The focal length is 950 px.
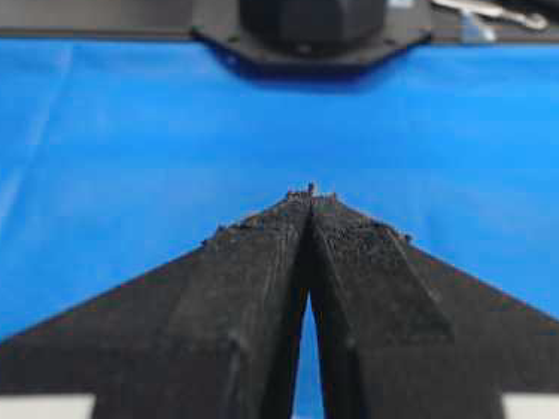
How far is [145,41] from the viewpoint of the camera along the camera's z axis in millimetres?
796

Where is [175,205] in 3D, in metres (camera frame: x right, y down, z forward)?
(-0.067, -0.003, 0.614)

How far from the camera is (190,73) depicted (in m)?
0.753

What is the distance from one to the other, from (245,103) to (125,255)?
0.627ft

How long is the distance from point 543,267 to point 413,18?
701 millimetres

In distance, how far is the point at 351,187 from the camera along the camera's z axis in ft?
2.074

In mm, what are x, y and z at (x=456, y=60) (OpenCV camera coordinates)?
(146, -122, 774)

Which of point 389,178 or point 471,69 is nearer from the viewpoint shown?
point 389,178

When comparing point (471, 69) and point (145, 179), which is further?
point (471, 69)

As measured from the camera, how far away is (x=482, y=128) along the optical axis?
690mm

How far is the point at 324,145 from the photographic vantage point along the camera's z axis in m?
0.672

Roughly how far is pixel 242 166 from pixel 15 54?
0.246m

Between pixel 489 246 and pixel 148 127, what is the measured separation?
0.861 feet

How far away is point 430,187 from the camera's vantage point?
0.633m

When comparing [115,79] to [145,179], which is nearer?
[145,179]

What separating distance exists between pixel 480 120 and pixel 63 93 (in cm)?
31.8

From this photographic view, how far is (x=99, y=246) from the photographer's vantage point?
152 mm

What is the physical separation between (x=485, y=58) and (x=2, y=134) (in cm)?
38.6

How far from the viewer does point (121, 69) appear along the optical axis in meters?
0.759

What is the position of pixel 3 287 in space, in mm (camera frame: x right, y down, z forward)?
(-34, 9, 117)

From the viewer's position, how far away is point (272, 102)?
2.360 feet
